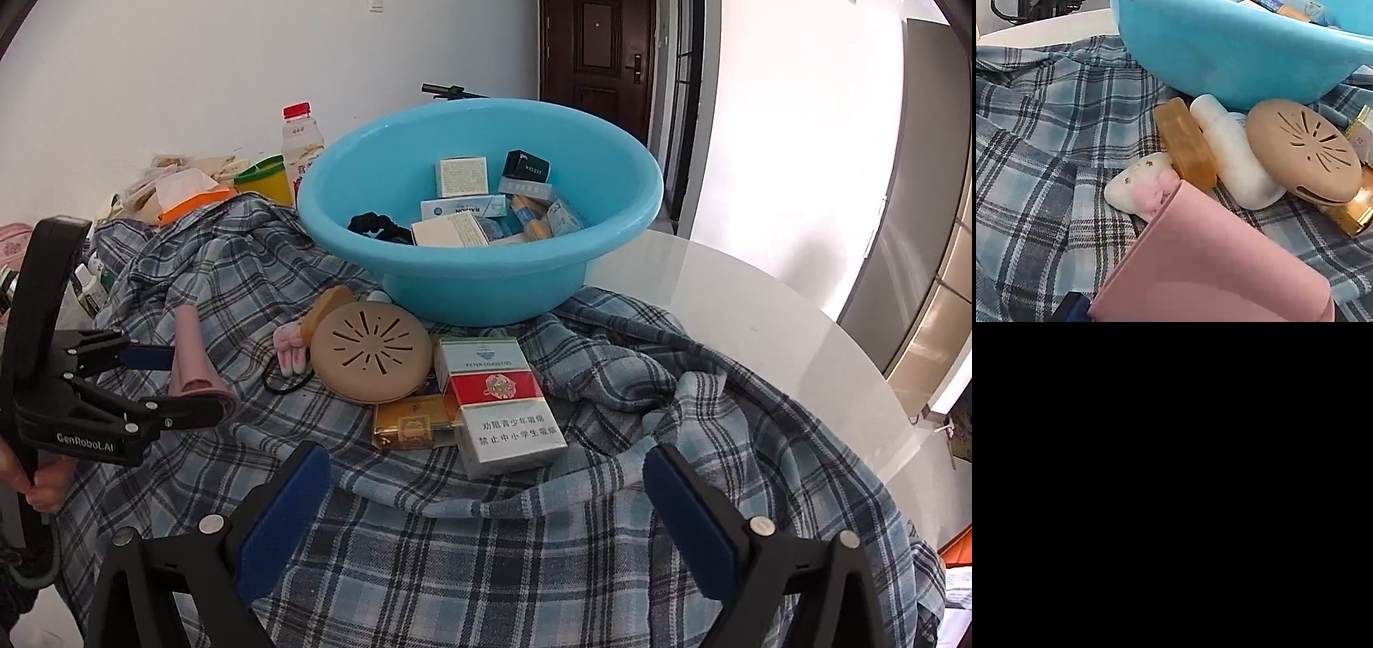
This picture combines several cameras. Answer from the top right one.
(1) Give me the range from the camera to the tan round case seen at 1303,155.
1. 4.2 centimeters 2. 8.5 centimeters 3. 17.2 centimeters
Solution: 3.
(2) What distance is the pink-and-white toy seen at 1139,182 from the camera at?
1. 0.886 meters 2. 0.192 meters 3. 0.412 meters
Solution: 2.
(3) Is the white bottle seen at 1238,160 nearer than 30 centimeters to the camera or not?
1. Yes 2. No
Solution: 1.
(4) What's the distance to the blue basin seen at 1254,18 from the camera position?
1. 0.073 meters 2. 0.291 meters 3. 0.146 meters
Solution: 3.
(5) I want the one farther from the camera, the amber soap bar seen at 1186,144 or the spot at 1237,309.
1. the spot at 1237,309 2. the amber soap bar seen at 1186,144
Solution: 2.
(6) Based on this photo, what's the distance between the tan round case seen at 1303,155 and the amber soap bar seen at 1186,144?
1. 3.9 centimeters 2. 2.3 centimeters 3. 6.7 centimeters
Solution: 3.
